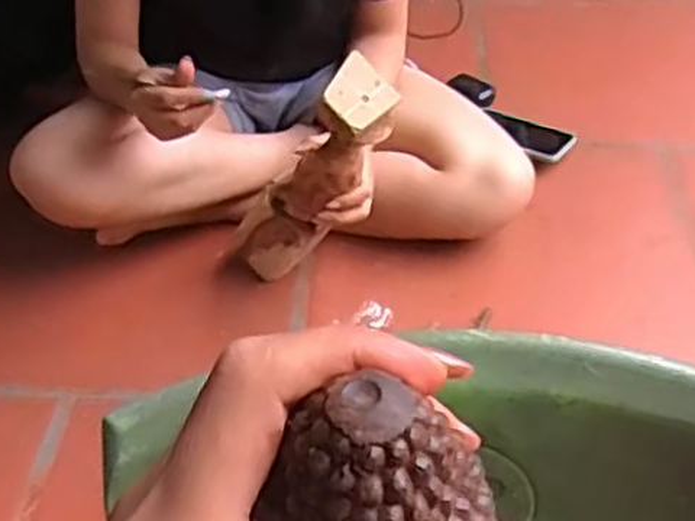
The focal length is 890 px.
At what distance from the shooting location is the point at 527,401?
0.361 m

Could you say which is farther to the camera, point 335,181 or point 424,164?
point 424,164

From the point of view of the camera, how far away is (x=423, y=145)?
1081mm

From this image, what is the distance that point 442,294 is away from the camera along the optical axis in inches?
43.22

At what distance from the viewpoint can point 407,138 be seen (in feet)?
3.571

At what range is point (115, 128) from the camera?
1003 mm

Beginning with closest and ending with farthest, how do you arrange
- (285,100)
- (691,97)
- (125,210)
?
(125,210)
(285,100)
(691,97)

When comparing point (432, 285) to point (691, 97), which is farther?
point (691, 97)

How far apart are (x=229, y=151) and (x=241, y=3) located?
0.569 feet

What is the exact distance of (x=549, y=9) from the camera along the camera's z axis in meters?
1.579

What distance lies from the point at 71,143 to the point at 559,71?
85.4 cm

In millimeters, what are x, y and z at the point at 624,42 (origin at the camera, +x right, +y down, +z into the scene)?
(460, -362, 1507)

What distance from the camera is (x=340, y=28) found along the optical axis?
112.5 centimetres

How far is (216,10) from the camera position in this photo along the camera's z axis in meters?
1.064

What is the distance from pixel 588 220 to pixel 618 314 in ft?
0.497

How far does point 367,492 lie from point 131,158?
909 mm

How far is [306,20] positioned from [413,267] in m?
0.327

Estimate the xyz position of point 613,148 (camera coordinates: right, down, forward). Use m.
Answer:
(0.367, -0.155, 1.256)

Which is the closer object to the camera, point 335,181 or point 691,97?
point 335,181

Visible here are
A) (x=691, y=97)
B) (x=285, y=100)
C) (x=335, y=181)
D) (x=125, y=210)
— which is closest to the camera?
(x=335, y=181)

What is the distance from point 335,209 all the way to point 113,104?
273 millimetres

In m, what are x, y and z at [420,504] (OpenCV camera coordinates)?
(0.013, 0.044, 0.163)

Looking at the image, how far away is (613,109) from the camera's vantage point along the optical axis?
4.685 feet
